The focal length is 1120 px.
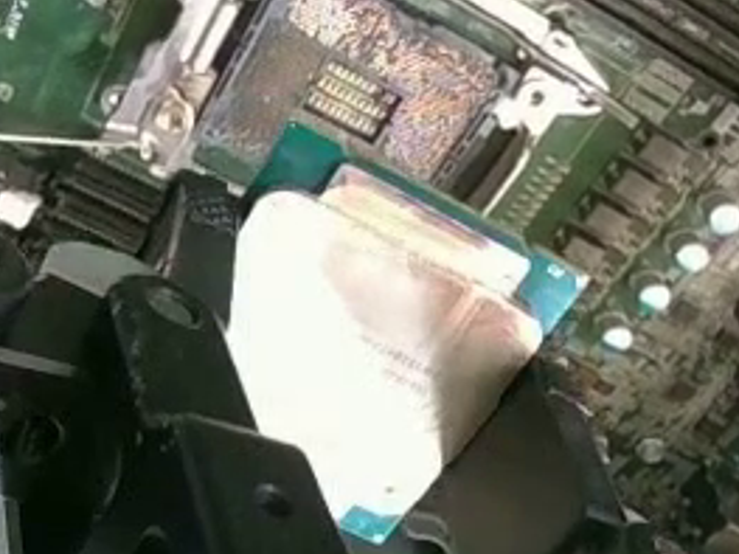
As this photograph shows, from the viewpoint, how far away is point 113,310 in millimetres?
106

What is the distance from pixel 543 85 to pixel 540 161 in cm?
2.3

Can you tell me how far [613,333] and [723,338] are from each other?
0.033 m

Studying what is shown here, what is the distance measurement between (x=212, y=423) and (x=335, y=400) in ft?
0.195

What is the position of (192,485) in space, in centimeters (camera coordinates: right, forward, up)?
(-1.3, 8.2, -1.5)

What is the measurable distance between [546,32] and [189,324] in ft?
0.555

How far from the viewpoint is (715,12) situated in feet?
0.839

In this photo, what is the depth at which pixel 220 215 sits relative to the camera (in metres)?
0.134

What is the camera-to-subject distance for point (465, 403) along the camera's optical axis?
0.496 feet

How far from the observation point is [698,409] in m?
0.317

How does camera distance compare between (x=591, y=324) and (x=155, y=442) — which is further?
(x=591, y=324)

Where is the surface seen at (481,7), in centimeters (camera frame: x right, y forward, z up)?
(2.4, 25.4, 5.9)

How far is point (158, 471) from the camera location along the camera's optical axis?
0.285 ft

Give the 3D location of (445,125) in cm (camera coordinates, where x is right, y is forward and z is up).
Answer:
(1.7, 26.7, 3.5)

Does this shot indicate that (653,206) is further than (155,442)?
Yes

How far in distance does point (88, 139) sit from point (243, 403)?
185mm

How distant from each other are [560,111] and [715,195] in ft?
0.148

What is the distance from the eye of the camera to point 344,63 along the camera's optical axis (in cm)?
25.7

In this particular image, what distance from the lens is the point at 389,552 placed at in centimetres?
30.1

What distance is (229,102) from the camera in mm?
262
